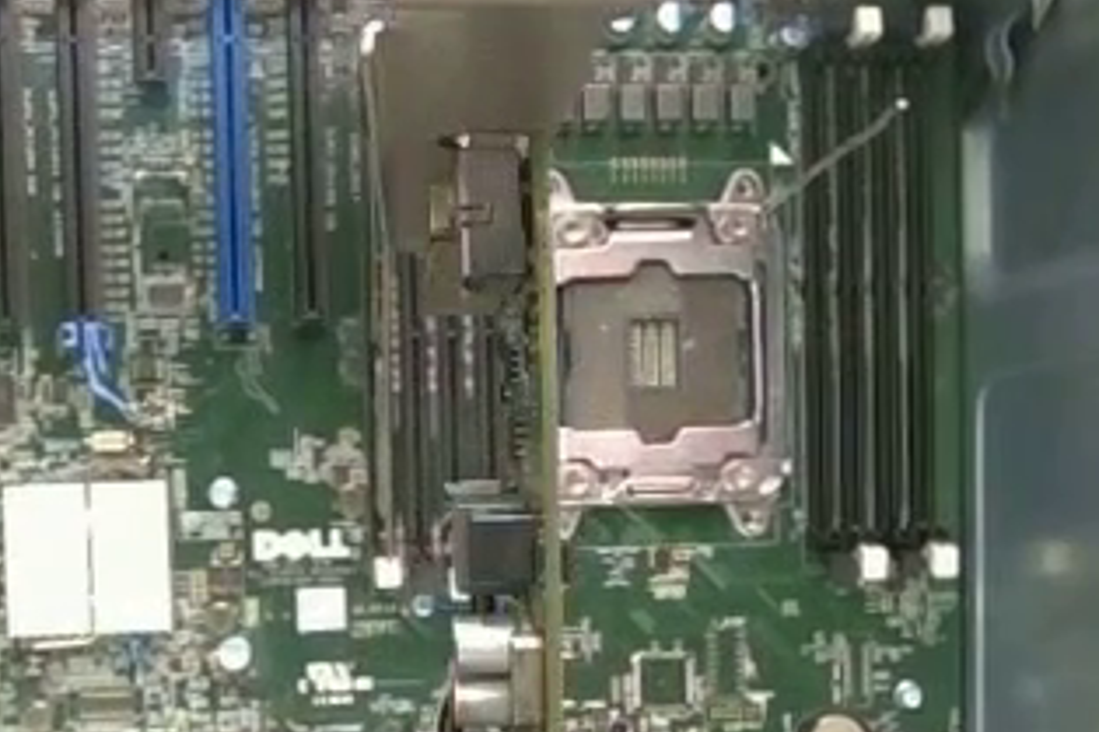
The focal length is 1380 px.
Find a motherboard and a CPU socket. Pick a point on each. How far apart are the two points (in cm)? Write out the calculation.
Motherboard: pixel (162, 425), depth ~ 37.8 cm
CPU socket: pixel (670, 292), depth ~ 38.5 cm
Difference in the image plane ~ 14.5 cm
Depth difference = 38.5 - 37.8 = 0.7 cm
Distance = sqrt(difference in the image plane**2 + depth difference**2) = sqrt(14.5**2 + 0.7**2) = 14.5 cm
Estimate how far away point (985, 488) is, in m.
0.39
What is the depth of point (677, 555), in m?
0.39
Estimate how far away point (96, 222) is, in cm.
37.4
